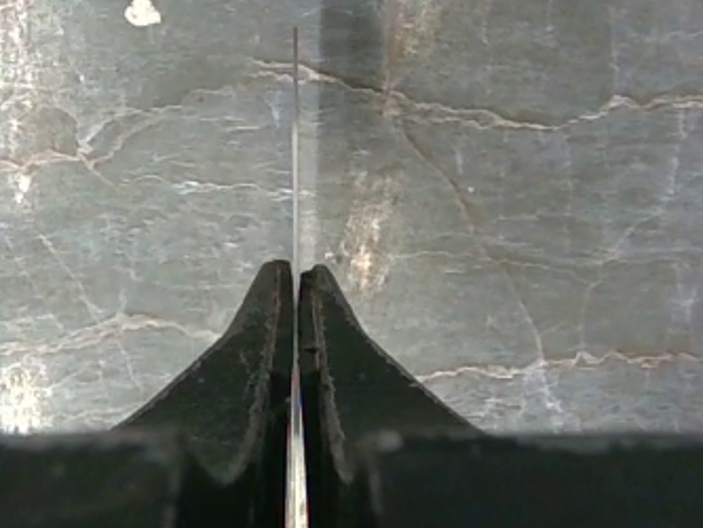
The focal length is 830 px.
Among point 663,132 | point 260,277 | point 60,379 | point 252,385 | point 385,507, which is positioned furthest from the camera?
point 60,379

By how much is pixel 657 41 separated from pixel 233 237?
104 mm

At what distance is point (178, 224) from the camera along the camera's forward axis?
19.2cm

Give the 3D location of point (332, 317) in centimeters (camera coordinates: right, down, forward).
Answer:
(-0.3, 0.7, 11.9)

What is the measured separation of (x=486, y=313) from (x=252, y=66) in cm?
8.4

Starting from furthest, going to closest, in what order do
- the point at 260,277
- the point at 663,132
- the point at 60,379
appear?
the point at 60,379 → the point at 663,132 → the point at 260,277

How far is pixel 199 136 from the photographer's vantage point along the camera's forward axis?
18.2 cm

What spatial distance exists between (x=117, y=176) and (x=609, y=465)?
0.166m

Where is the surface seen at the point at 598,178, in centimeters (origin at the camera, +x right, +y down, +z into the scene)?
(5.7, -2.0, 19.2)

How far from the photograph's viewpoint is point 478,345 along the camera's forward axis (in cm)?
21.3

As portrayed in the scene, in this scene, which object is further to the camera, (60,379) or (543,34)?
(60,379)

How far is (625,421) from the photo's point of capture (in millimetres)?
228

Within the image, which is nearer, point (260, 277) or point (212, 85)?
point (260, 277)

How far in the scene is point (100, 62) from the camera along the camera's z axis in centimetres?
17.2

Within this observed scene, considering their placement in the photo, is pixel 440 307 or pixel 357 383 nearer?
pixel 357 383

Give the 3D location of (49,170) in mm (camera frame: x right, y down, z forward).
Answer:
(-69, -21, 184)

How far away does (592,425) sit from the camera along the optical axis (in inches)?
8.97

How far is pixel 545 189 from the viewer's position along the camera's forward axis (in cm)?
19.3

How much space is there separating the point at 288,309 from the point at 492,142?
3.28 inches

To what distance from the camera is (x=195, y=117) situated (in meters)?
0.180

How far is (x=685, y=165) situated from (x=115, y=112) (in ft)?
0.426

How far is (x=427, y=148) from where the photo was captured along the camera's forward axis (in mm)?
186

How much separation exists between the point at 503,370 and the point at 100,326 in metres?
0.103
